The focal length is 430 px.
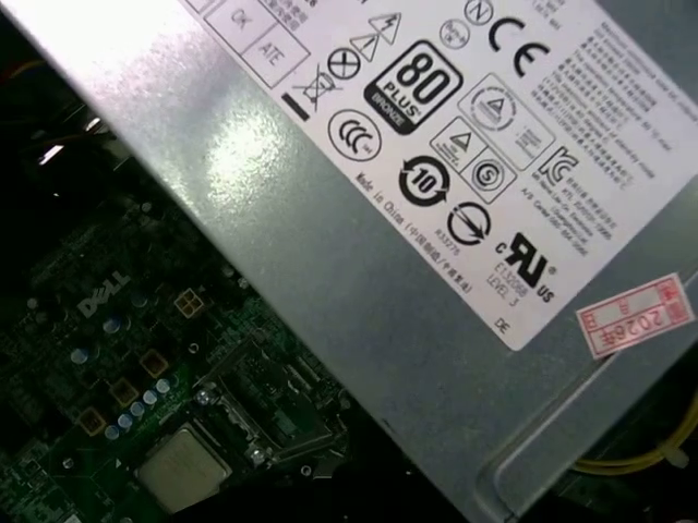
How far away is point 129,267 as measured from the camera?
0.644 ft

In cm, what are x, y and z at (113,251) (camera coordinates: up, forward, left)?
(0.7, 19.7, 10.7)

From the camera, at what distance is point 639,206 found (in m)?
0.058

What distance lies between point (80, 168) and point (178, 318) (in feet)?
0.241

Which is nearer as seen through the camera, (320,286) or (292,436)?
(320,286)

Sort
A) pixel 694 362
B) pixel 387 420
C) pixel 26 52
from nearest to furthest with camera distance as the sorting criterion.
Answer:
pixel 387 420 → pixel 26 52 → pixel 694 362

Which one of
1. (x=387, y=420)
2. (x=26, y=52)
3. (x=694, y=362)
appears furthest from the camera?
(x=694, y=362)

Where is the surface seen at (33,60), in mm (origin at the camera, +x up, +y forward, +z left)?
(56, 116, 85)

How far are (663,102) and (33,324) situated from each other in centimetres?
23.5

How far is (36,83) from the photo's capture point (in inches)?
5.48

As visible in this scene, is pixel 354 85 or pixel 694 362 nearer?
pixel 354 85

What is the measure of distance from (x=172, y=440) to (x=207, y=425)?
16mm

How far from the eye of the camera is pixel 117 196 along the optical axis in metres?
0.173

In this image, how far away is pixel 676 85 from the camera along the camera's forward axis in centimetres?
5.9

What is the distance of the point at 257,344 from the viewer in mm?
196

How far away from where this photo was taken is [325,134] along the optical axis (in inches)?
2.28

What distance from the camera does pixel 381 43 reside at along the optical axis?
0.059 metres

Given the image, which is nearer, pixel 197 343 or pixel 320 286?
pixel 320 286

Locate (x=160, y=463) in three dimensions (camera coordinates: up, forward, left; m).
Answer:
(-0.086, 0.187, 0.082)

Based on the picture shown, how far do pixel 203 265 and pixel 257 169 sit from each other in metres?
0.150

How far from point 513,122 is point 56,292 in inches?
8.22

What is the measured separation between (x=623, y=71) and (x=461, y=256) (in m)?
0.034

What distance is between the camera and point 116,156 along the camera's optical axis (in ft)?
0.559
